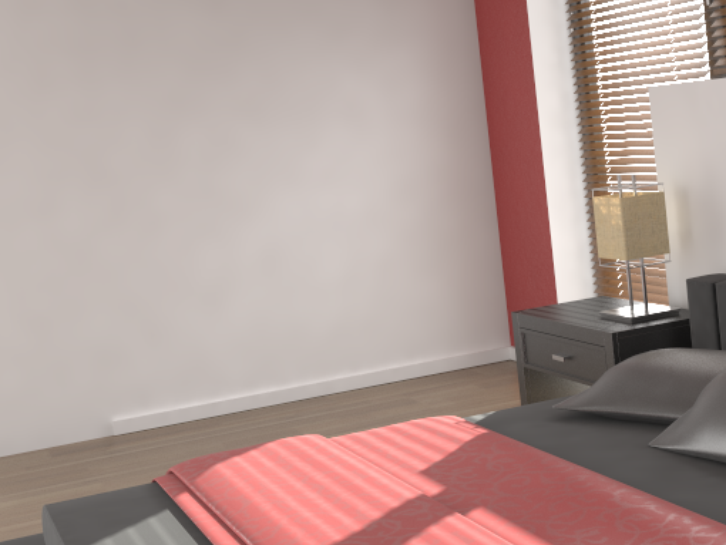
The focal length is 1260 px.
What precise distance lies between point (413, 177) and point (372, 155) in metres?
0.22

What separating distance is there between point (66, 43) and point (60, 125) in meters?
0.34

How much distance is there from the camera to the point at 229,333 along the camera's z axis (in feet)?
18.1

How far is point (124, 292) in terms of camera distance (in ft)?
17.6

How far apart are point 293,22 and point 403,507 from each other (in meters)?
3.26

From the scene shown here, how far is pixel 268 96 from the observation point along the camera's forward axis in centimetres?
552

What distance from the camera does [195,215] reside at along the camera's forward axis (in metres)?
5.44

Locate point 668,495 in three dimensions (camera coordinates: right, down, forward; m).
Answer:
(0.66, 0.48, 2.75)

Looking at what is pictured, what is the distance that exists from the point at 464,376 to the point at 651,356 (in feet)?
7.47

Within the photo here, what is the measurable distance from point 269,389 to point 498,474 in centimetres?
276

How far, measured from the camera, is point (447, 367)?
5888mm

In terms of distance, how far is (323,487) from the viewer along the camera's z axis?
9.65 ft

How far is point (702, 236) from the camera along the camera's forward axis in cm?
429

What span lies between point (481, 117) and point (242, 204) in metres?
1.22

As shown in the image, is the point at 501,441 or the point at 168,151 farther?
the point at 168,151

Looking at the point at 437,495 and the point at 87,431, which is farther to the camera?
the point at 87,431

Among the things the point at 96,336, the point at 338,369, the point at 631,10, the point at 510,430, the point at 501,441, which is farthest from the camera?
the point at 338,369

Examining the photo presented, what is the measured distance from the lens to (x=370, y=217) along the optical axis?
18.8 feet

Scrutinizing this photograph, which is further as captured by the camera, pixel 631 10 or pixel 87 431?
pixel 87 431

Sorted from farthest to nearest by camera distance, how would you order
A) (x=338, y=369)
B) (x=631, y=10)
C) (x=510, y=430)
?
(x=338, y=369)
(x=631, y=10)
(x=510, y=430)

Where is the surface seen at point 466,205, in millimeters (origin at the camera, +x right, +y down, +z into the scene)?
(482, -314, 5890)

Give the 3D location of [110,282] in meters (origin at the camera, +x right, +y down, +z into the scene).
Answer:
(-1.06, 0.04, 5.33)

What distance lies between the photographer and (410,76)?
5746mm
